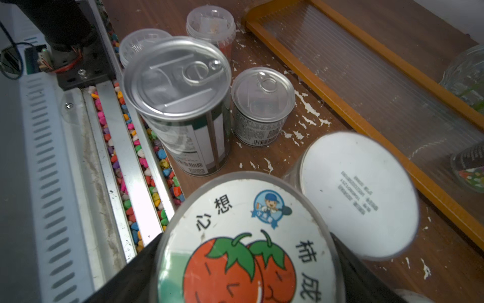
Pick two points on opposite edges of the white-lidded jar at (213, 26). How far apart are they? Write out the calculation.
Actual size ≈ 7.4 cm
Opposite edges: (190, 11), (233, 39)
Apparent size = √((233 − 190)² + (39 − 11)²) = 51 px
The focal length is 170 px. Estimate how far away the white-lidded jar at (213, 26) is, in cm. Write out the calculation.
Depth = focal length × actual size ÷ apparent size = 170 × 7.4 ÷ 51 = 24.7 cm
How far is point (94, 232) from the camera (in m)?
0.180
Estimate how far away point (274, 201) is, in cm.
8.2
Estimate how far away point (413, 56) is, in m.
0.359
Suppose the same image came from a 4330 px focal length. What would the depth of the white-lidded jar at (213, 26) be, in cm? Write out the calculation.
Depth = focal length × actual size ÷ apparent size = 4330 × 7.4 ÷ 51 = 628.3 cm
